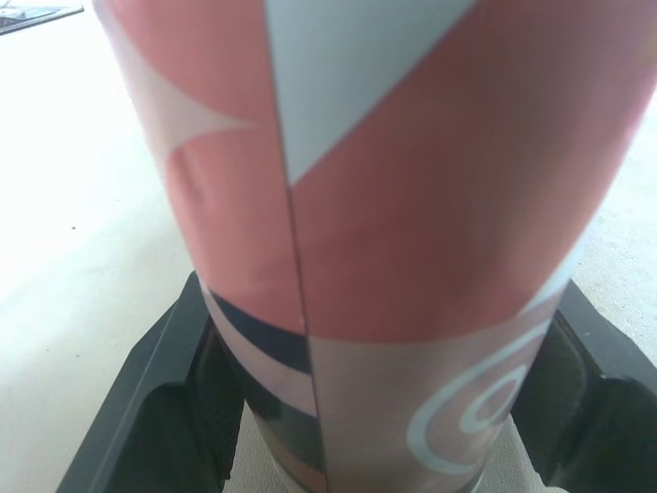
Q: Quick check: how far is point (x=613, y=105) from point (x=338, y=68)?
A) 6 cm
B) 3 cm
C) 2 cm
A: B) 3 cm
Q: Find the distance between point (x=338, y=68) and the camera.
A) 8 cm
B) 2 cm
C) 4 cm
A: C) 4 cm
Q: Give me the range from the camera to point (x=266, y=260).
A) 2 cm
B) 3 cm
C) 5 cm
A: C) 5 cm
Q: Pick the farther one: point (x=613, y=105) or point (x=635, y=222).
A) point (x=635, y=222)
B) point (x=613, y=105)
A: A) point (x=635, y=222)
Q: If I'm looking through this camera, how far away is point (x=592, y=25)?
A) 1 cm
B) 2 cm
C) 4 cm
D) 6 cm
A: C) 4 cm
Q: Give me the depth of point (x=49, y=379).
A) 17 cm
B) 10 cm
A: B) 10 cm
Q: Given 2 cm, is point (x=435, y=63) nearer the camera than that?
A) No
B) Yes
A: A) No
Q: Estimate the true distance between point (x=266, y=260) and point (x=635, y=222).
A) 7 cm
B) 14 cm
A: B) 14 cm
